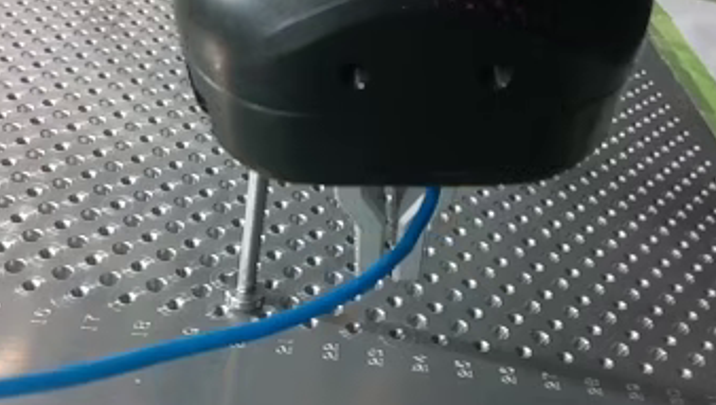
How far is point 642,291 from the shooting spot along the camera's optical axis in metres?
0.348

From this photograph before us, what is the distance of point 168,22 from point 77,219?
226 mm

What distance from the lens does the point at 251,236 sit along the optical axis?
0.262 metres

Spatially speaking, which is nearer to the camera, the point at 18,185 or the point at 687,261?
the point at 18,185

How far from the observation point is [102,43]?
439 millimetres

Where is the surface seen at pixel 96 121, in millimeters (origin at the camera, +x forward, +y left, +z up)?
(373, 152, 47)

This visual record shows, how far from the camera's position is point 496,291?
1.067 feet

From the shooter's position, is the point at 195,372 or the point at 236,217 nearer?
the point at 195,372

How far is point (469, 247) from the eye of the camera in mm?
348

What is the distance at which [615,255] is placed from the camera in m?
0.368

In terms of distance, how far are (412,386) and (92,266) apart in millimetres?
151

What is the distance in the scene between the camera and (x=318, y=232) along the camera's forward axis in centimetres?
33.4

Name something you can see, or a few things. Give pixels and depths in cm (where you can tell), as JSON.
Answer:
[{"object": "blue cable", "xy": [149, 353]}, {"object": "thin post", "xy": [251, 242], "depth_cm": 26.4}]

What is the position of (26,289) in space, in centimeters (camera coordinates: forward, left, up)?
(27.0, 14.1, -3.7)

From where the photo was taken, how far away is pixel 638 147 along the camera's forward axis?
475mm

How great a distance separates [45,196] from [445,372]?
0.209 meters

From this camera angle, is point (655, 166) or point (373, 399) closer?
point (373, 399)

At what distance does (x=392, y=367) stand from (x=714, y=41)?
1.996 ft
